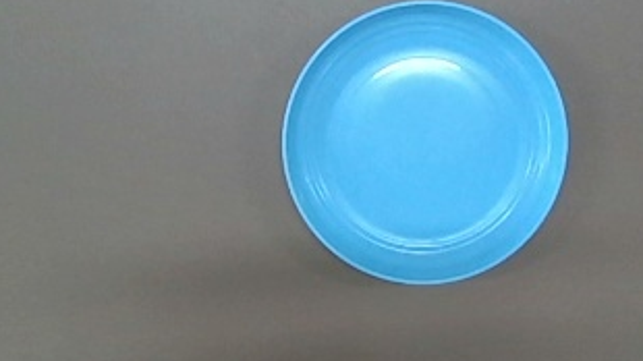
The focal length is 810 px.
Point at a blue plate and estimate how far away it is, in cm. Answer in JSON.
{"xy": [428, 140], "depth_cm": 57.3}
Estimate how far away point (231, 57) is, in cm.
56.7
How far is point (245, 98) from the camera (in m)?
0.572
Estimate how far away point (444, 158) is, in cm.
57.5
